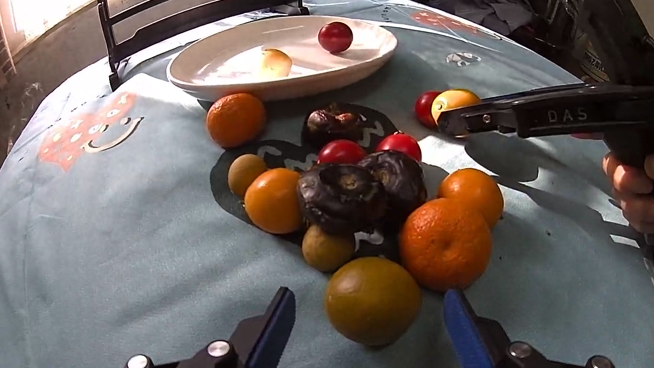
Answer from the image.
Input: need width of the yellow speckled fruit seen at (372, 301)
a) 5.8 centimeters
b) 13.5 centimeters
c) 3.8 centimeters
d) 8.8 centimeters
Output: c)
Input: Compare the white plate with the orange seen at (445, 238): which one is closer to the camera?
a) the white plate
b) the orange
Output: b)
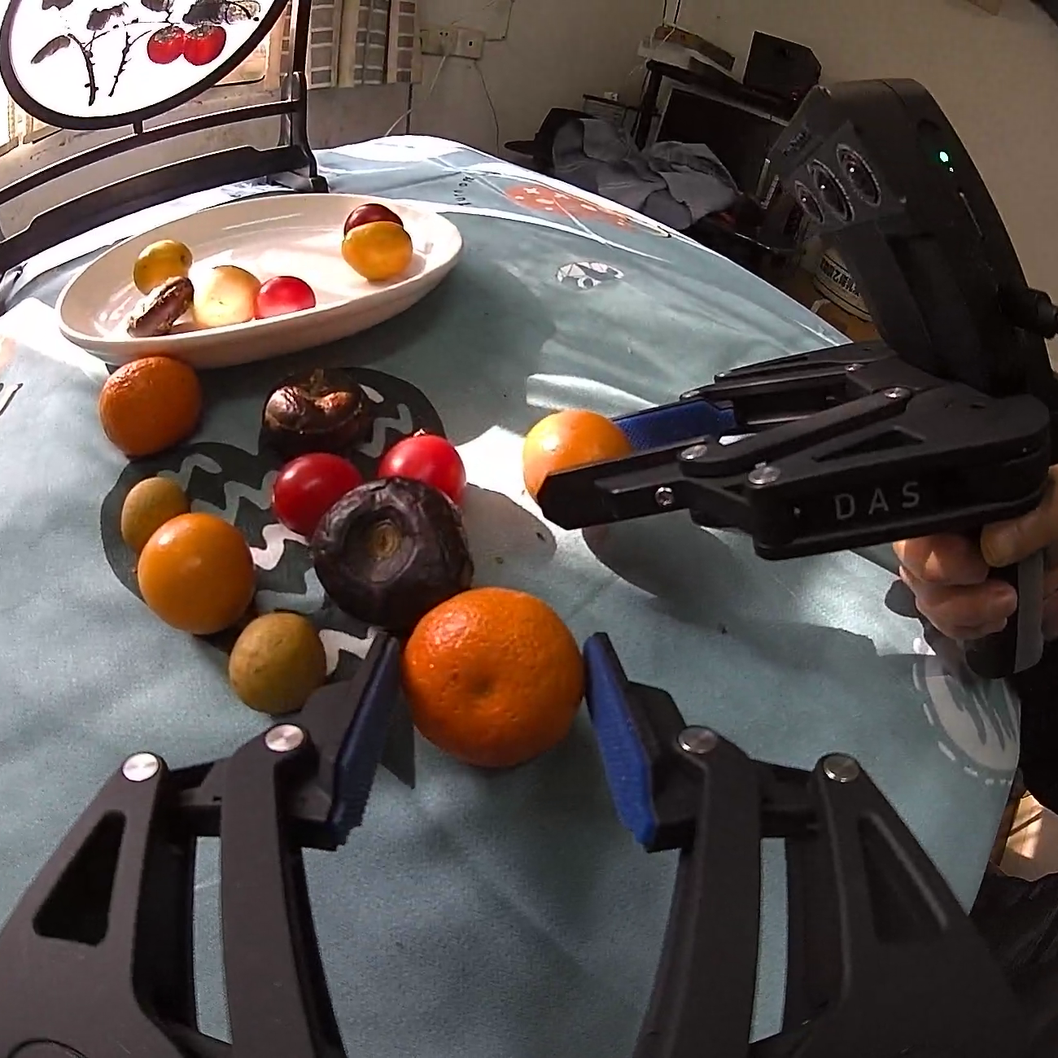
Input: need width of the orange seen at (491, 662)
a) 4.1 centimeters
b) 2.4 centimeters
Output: a)
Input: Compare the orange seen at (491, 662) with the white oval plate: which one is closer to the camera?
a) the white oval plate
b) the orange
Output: b)
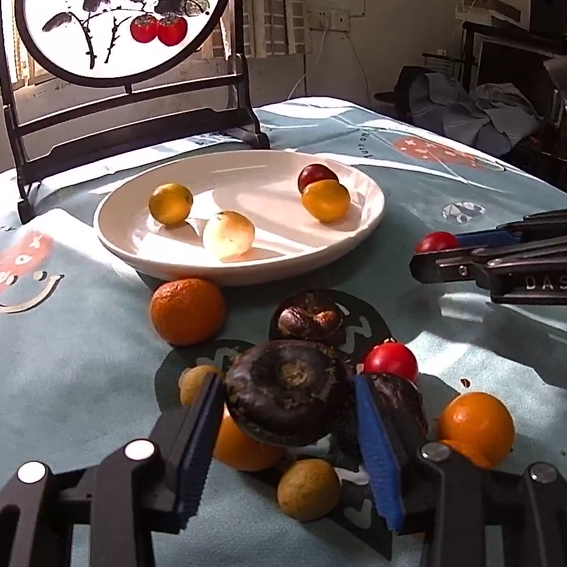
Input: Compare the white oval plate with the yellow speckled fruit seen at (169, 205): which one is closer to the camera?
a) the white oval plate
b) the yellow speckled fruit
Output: b)
